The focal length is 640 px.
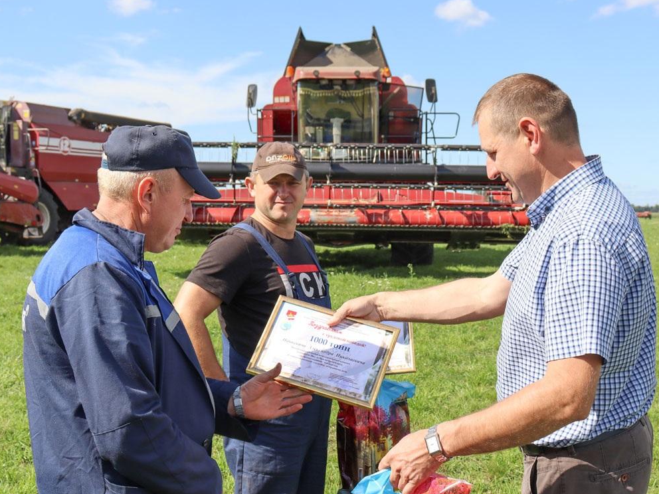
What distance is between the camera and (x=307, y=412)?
2737 mm

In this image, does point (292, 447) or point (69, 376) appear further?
point (292, 447)

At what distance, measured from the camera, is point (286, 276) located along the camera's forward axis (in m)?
2.82

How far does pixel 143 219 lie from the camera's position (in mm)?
1802

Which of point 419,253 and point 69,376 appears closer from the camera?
point 69,376

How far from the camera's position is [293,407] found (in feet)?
7.55

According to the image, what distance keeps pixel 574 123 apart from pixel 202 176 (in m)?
1.15

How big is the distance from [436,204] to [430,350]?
3.45 meters

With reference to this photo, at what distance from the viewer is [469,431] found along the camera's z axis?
180 cm

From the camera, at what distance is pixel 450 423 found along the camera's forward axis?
186 cm

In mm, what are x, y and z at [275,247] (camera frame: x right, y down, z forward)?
(-247, 4, 2940)

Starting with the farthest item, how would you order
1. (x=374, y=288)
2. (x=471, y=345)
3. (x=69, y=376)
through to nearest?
1. (x=374, y=288)
2. (x=471, y=345)
3. (x=69, y=376)

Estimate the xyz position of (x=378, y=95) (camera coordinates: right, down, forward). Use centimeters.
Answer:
(88, -268, 1130)

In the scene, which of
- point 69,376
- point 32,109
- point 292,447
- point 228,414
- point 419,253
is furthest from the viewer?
point 32,109

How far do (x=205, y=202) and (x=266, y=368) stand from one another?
718cm

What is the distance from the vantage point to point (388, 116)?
39.1 feet

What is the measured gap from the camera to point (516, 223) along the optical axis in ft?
29.1

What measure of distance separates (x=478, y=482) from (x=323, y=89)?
829cm

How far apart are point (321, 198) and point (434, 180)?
5.43 feet

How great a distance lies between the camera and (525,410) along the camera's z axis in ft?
5.62

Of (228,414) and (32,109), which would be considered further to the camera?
(32,109)

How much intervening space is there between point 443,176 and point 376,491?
7.39 metres

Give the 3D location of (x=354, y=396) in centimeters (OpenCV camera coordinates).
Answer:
(9, 54, 230)
